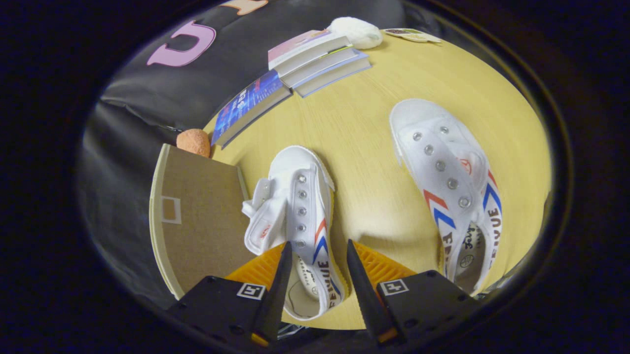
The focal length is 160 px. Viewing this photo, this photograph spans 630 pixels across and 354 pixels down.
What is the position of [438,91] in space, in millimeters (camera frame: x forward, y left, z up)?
(157, -186, 153)

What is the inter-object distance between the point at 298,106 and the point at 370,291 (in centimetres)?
32.0

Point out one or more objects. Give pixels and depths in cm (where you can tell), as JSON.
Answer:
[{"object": "yellow wooden table", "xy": [364, 133], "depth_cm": 20.6}, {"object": "orange ball", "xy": [193, 141], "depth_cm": 37.0}, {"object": "brown cardboard storage box", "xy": [202, 221], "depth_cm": 17.2}, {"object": "small card", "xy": [411, 33]}]

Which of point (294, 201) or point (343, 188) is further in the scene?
point (343, 188)

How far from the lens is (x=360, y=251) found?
0.384 ft

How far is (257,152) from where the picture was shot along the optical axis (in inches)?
12.01

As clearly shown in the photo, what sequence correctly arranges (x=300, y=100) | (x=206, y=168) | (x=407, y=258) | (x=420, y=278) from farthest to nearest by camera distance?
(x=300, y=100), (x=206, y=168), (x=407, y=258), (x=420, y=278)

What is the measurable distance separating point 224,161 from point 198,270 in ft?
1.058

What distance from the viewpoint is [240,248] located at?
0.198 metres

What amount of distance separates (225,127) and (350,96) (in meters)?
0.308

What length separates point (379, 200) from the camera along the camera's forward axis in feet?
0.580

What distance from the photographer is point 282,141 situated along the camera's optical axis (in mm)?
277

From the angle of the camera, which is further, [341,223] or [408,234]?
[341,223]

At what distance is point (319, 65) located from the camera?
225 mm

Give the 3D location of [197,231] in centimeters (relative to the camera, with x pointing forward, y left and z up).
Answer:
(15.5, 15.1, -7.8)

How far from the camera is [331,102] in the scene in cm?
24.6

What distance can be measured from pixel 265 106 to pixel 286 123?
9.4cm

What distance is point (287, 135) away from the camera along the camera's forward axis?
275mm
